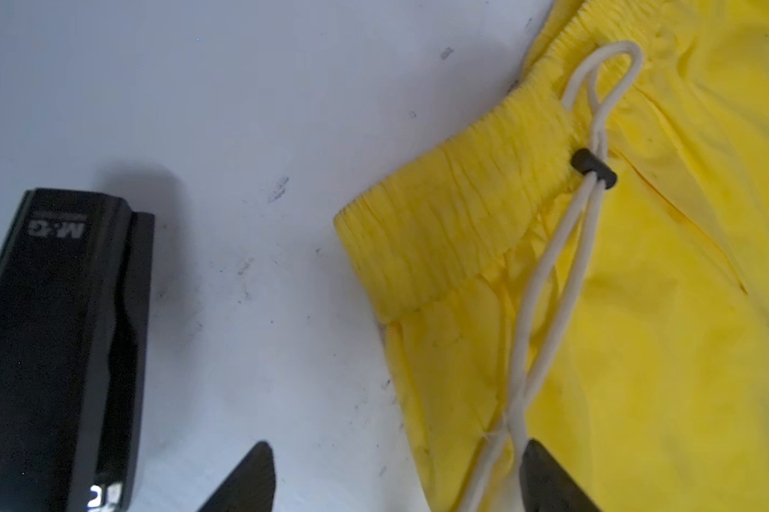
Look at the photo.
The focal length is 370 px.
The off-center distance of the yellow shorts located at <725, 409> from the gripper centerline is 181 mm right.
The off-center distance of the pale drawstring located at <529, 381> from the gripper centerline is 60 mm right.
The off-center distance of the black stapler located at <40, 434> from the gripper centerline is 88 mm left.
Along the gripper's pointing direction, the yellow shorts located at <725, 409> lies ahead of the fingertips by 77 mm.
In the tool frame, the up-or-down offset from the tool line to the black stapler located at <40, 434> is 8 mm up.
